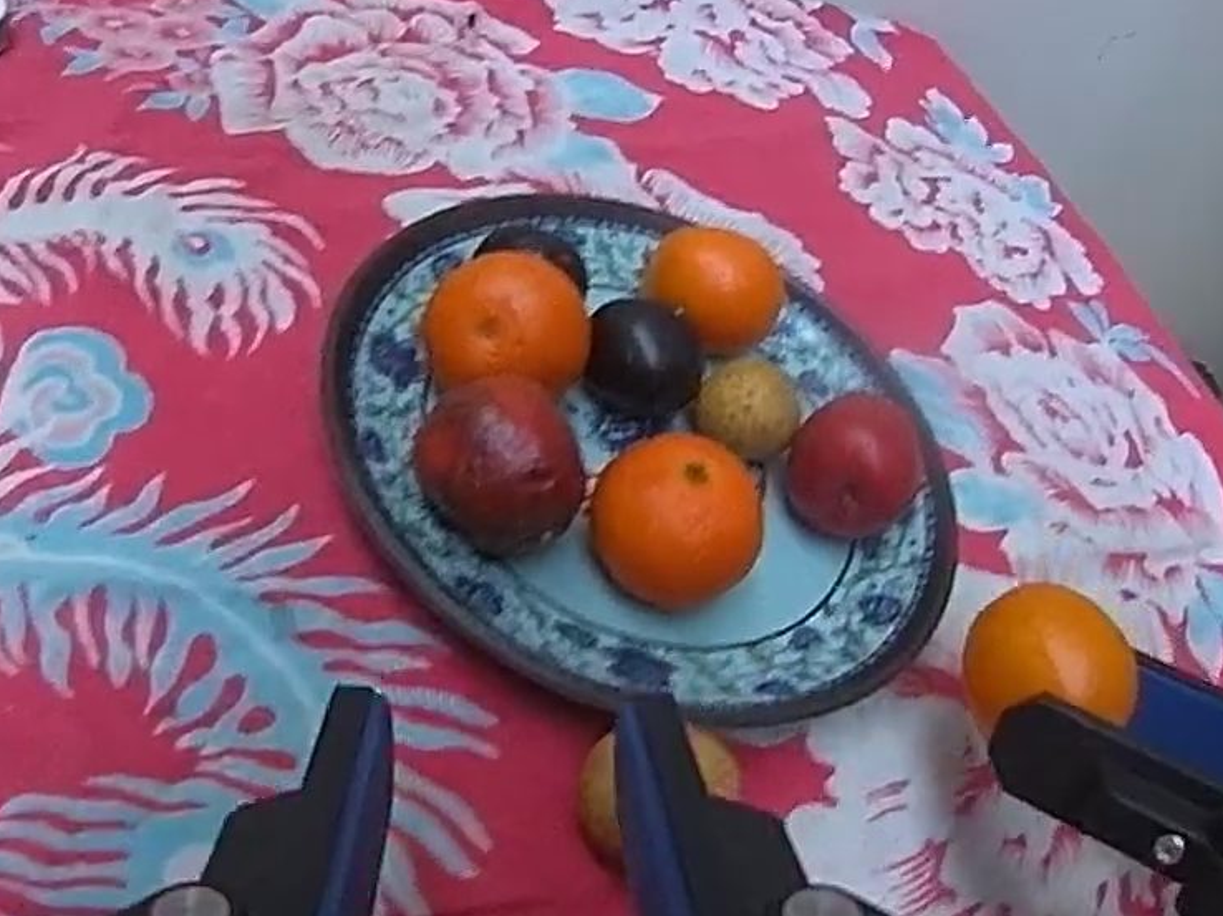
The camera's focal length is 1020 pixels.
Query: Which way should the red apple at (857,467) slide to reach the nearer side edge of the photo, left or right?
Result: Right.
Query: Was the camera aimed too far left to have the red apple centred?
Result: Yes.
